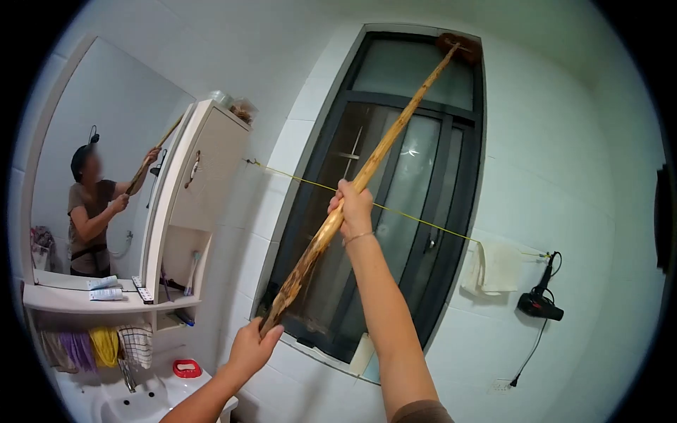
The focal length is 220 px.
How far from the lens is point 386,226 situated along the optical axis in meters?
0.869

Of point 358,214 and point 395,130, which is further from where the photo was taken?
point 395,130

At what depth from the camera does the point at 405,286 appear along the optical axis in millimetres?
833

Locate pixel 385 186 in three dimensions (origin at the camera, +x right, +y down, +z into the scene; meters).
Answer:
(0.190, -0.140, 0.896)

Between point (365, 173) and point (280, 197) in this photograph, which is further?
point (280, 197)

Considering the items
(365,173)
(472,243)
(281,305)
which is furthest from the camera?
(472,243)

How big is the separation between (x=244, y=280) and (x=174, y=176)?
0.579 meters

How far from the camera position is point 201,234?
2.151 feet

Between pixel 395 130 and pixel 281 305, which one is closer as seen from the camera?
pixel 281 305

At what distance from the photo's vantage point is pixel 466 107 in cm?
82.2

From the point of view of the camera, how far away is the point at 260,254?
35.37 inches

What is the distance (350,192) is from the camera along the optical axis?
1.306 feet

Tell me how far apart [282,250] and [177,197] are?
57.7 centimetres

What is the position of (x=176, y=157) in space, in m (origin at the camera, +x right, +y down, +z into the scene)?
(-0.514, -0.194, 0.517)

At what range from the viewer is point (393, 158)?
0.903 m

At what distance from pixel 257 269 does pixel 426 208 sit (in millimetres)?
774

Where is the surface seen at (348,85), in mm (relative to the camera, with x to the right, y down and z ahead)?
(43, -738, 1030)

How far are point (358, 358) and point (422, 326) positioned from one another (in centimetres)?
29.7

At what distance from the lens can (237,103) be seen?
0.616 meters

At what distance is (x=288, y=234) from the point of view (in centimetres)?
101.2

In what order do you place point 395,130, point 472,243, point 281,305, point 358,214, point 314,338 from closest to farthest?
1. point 281,305
2. point 358,214
3. point 395,130
4. point 472,243
5. point 314,338

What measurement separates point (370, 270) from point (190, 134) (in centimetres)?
64.8

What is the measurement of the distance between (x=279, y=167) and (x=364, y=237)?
0.713 meters
